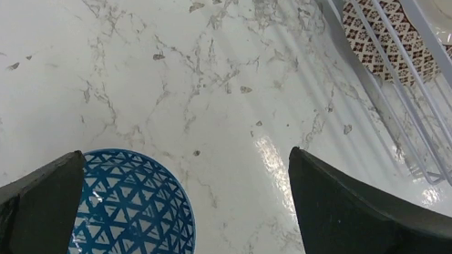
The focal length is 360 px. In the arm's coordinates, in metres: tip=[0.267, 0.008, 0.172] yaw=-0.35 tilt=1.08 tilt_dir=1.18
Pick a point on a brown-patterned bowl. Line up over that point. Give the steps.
Brown-patterned bowl: at (361, 42)
Where the gripper would land: (174, 172)
Offset right in the picture: about 0.159 m
Offset up in the picture: about 0.110 m
Picture right, in the arm's axes = (cos(yaw), sin(yaw)) = (cos(-0.35), sin(-0.35)) = (0.939, -0.343)
Picture up, in the arm's axes = (-sin(yaw), cos(yaw)) = (0.343, 0.939)
Move = offset right * picture right + offset up * picture up = 0.159 * (0.939, -0.343) + 0.110 * (0.343, 0.939) = (0.187, 0.049) m
Target = tip + move = (0.267, 0.008) + (0.187, 0.049) = (0.454, 0.057) m
Distance to move = sqrt(0.187^2 + 0.049^2) = 0.193 m
Lined up to begin with (within 0.02 m)? 0.193 >= 0.02, so no
